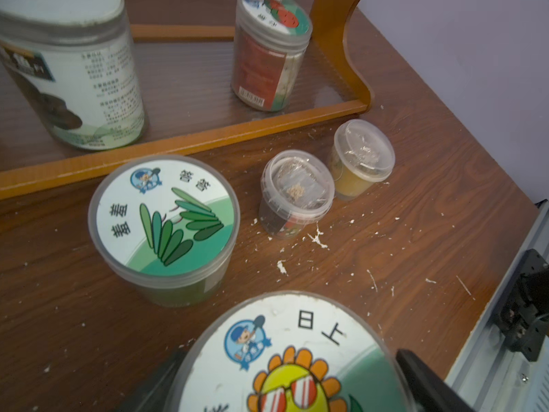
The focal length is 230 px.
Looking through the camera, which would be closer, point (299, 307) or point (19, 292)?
point (299, 307)

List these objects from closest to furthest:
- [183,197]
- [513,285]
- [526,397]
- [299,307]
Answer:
[299,307]
[183,197]
[526,397]
[513,285]

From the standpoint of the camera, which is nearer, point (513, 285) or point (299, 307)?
point (299, 307)

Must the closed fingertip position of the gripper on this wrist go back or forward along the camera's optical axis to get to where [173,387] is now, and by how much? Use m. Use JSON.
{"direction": "back", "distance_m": 0.022}

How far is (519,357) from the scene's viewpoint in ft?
0.890

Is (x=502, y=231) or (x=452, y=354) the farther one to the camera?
(x=502, y=231)

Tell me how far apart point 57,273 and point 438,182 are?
1.659 feet

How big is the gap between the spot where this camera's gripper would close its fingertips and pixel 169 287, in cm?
8.1

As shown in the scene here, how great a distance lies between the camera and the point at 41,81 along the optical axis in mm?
174

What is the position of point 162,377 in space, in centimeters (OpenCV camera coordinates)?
(-3.7, 5.3, 7.6)

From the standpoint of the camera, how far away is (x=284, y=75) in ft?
0.916

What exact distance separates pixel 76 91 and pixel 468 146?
641 millimetres

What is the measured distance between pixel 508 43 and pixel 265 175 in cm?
59.9

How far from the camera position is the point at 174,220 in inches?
5.68

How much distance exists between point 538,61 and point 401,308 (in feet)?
1.767

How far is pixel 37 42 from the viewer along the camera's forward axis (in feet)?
0.506

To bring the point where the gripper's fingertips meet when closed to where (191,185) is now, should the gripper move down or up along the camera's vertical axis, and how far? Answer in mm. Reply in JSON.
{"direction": "up", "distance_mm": 68}

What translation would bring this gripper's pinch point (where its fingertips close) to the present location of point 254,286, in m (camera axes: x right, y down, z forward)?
(-0.025, 0.019, 0.132)

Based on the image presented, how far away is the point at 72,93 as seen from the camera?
0.596 ft

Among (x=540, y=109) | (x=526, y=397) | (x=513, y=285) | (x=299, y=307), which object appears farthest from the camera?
(x=540, y=109)

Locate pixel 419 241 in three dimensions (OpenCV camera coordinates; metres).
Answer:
(0.206, 0.047, 0.313)

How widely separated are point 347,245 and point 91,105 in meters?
0.272

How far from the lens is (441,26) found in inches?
20.45

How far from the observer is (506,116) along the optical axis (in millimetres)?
478

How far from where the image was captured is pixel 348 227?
0.288 metres

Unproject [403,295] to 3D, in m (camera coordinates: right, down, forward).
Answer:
(0.157, 0.102, 0.266)

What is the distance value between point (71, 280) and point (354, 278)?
0.854ft
